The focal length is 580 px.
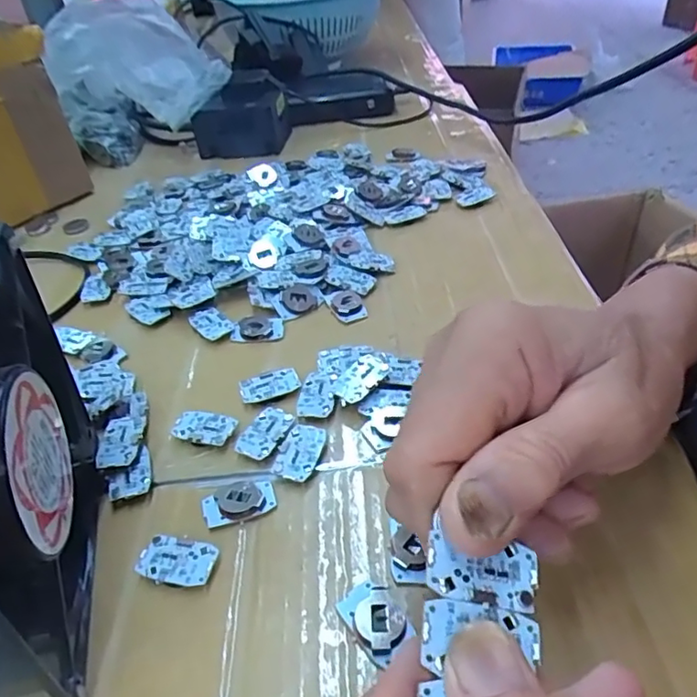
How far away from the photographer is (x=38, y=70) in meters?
0.430

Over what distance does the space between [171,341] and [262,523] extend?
140 millimetres

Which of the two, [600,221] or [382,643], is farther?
[600,221]

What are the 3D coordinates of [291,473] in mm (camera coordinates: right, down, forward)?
(-25, 54, 247)

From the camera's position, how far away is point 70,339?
13.12 inches

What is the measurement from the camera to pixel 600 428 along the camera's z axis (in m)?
0.157

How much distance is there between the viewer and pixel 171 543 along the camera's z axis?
0.224m

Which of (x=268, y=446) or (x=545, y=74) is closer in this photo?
(x=268, y=446)

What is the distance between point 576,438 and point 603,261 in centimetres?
67.7

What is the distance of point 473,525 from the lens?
0.464 feet

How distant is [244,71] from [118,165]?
0.144m

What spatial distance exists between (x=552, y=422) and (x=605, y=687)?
0.065m

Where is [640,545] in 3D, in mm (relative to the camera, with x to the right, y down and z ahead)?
(105, 71, 204)

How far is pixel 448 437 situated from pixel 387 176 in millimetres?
342

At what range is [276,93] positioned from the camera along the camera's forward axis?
21.22 inches

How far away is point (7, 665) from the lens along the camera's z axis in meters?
0.173

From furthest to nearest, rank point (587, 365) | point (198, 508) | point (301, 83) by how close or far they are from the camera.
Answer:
point (301, 83), point (198, 508), point (587, 365)

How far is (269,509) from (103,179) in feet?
1.293

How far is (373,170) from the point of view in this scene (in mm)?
473

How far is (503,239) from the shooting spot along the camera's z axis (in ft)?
1.271

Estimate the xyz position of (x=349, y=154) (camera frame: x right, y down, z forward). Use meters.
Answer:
(0.001, -0.166, 0.506)

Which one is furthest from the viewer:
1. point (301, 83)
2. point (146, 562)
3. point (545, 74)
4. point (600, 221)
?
point (545, 74)

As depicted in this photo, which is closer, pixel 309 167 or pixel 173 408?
pixel 173 408
